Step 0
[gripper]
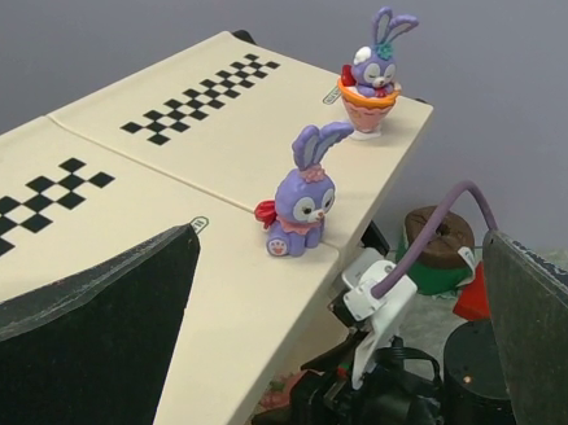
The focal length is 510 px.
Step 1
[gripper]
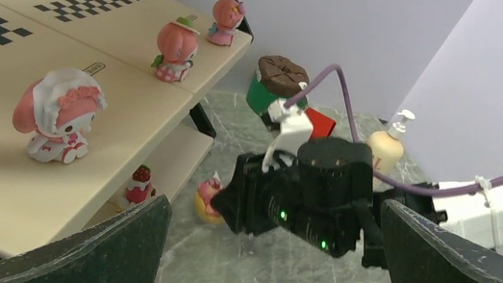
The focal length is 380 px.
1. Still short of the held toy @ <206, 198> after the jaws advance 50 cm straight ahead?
No.
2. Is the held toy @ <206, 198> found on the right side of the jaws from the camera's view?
No.
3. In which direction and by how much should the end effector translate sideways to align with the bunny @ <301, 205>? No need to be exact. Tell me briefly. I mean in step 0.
The arm's lateral step to align the jaws with the bunny @ <301, 205> is 3 cm left.
